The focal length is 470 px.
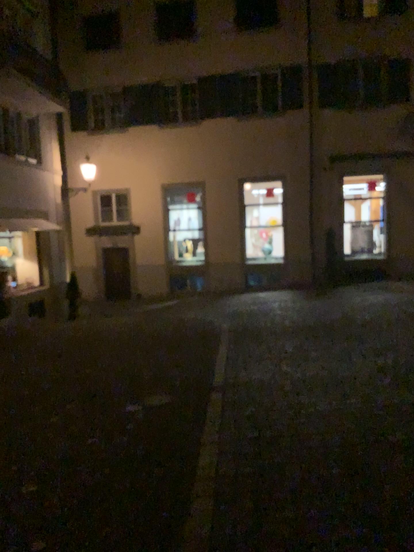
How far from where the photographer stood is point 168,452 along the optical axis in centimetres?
373

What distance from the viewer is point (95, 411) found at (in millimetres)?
4766

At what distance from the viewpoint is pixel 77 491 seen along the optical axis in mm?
3139

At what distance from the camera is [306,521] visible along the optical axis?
8.72 feet

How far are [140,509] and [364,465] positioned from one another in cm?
159

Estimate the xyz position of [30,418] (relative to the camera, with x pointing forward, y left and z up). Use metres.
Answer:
(4.55, 1.71, -1.45)

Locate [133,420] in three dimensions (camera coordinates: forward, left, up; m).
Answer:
(4.53, 0.70, -1.46)

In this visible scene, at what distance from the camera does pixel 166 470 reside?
3436 millimetres

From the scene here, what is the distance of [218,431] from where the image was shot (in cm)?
416

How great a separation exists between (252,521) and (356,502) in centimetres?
66

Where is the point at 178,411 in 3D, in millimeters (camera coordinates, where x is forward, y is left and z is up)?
(4754, 276, -1446)

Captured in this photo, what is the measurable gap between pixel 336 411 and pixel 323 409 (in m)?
0.13

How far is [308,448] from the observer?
3680 millimetres

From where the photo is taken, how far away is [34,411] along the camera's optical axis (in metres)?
4.73

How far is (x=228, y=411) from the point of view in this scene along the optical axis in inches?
183
